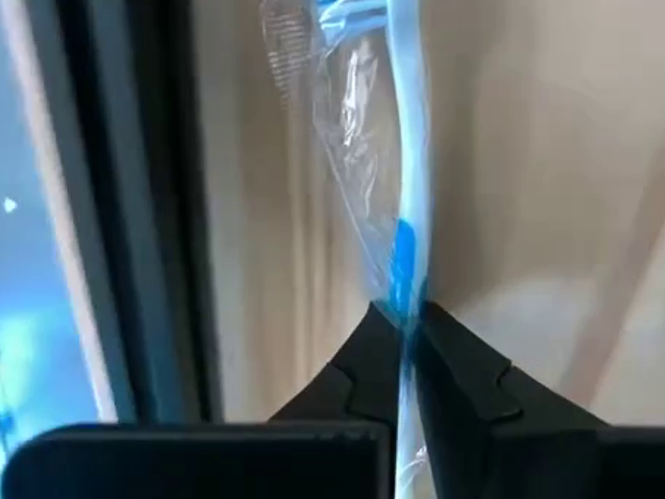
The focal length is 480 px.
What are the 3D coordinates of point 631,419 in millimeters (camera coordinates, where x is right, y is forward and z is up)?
(62, 94, -35)

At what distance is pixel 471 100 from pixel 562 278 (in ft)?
0.119

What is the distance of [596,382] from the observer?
0.091 meters

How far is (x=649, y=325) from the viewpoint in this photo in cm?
8.3

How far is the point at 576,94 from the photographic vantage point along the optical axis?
69 millimetres

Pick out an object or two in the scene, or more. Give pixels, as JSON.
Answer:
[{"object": "dark frame rail", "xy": [134, 203]}, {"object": "blue-and-white toothbrush", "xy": [408, 159]}]

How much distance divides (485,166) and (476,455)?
4.4 cm

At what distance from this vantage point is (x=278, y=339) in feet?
0.372

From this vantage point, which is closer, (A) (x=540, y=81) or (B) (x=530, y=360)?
(A) (x=540, y=81)

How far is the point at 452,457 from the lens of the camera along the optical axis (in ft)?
0.236

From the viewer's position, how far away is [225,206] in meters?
0.100

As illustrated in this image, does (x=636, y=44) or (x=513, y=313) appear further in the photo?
(x=513, y=313)

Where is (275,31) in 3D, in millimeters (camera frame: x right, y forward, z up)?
(-10, 82, 37)

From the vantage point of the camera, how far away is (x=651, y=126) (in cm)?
6.9

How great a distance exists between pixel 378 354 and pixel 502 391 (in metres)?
0.021

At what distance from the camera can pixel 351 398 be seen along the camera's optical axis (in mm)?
64

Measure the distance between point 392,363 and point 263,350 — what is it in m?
0.048
